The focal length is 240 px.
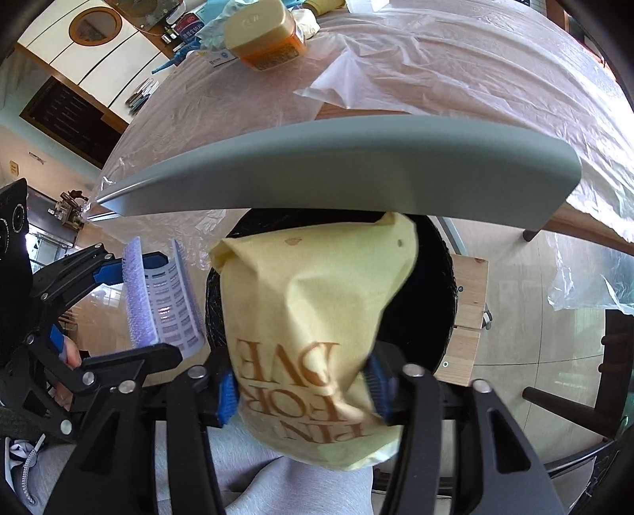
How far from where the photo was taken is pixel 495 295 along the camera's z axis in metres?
0.69

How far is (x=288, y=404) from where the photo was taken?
78mm

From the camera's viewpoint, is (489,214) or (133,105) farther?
(133,105)

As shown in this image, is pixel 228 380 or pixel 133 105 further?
pixel 133 105

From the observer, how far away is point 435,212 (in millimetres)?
82

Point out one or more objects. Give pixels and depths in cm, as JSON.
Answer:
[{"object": "grey lid", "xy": [337, 170], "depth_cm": 7.8}, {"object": "crumpled yellow paper bag", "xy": [313, 317], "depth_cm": 7.7}]

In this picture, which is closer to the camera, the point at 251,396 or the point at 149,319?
the point at 251,396

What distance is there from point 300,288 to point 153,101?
42.1 cm

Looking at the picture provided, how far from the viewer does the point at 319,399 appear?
74 mm

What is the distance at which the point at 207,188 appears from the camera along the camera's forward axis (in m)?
0.11

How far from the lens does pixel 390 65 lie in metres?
0.09

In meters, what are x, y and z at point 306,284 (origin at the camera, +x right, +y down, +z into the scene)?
(0.000, 0.005, 0.076)

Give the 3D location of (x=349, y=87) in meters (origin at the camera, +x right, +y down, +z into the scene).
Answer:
(0.022, -0.089, 0.096)

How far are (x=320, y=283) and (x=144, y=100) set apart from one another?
200.9 cm

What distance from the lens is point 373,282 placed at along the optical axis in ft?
0.28

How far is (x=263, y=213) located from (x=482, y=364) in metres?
0.88

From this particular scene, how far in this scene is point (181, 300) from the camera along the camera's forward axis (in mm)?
143
